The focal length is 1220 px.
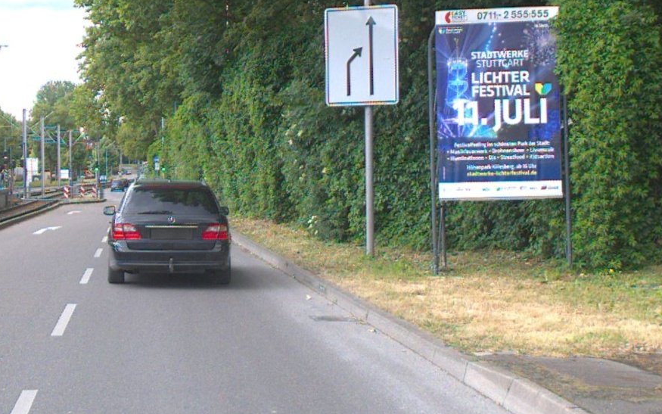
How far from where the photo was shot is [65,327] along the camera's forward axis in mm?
12292

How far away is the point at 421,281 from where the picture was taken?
16316mm

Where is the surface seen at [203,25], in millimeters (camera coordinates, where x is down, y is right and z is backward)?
(-5700, -4165, -39943)

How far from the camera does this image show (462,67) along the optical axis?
18129 mm

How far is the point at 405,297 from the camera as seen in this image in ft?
46.3

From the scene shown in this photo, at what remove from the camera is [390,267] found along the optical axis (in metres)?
17.9

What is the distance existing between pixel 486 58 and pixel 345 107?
6.11 m

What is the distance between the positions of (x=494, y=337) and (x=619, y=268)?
7.68 m

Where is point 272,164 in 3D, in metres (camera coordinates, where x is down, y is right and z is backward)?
(-1.09, -1.57, -33.01)

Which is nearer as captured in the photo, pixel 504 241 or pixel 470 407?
pixel 470 407

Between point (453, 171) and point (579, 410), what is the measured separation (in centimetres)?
1092

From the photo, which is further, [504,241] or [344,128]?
[344,128]

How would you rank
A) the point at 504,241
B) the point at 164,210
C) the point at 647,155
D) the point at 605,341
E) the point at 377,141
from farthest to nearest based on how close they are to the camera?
the point at 377,141 → the point at 504,241 → the point at 647,155 → the point at 164,210 → the point at 605,341

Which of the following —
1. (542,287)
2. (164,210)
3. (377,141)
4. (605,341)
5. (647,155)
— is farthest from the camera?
(377,141)

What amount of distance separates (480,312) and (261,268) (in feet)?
27.6

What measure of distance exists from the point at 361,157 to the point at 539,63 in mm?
6261

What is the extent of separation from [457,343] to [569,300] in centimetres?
394

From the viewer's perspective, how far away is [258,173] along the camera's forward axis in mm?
35116

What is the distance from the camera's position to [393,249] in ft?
73.8

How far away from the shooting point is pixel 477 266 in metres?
18.8

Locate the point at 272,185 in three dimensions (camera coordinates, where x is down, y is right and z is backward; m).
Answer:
(-0.57, -1.57, -33.17)

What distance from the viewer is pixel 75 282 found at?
693 inches

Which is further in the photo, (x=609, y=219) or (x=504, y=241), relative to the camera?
(x=504, y=241)
